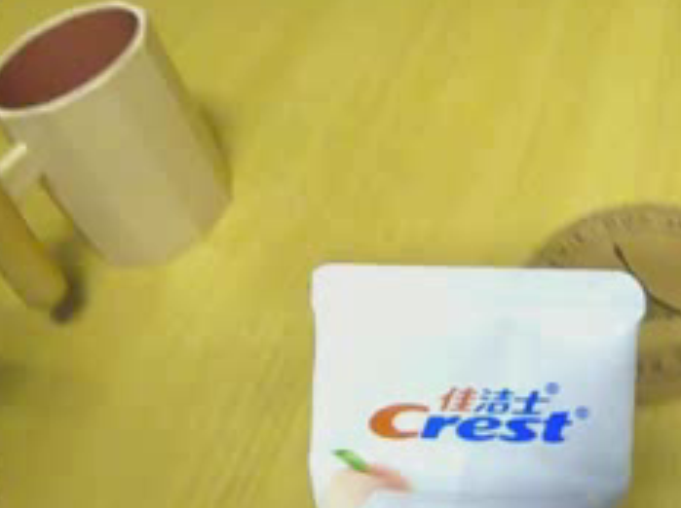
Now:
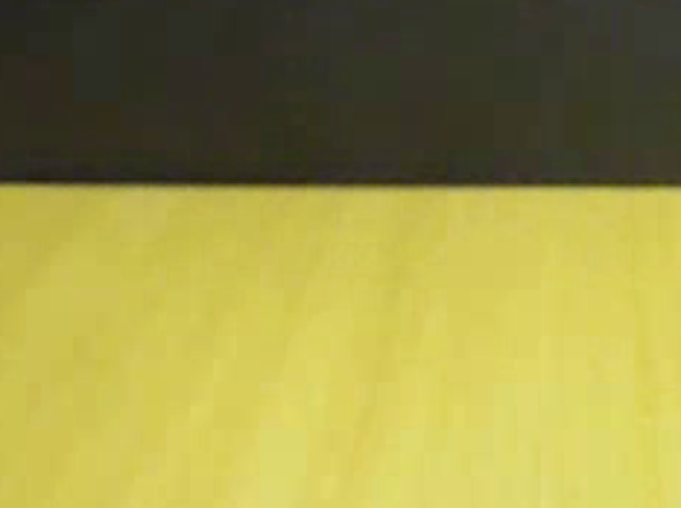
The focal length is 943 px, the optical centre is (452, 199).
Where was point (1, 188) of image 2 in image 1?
out of view
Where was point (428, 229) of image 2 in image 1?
out of view
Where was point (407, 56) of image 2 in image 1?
out of view
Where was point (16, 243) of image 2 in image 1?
out of view
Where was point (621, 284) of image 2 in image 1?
out of view
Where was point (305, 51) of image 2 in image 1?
out of view
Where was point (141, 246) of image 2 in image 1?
out of view
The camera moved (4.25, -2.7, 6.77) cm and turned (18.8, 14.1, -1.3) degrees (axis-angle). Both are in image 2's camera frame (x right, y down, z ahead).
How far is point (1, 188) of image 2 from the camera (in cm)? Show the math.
In image 1: out of view, so can't triangulate
Estimated depth ≈ 55.9 cm
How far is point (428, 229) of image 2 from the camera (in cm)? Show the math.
In image 1: out of view, so can't triangulate
Estimated depth ≈ 49.7 cm
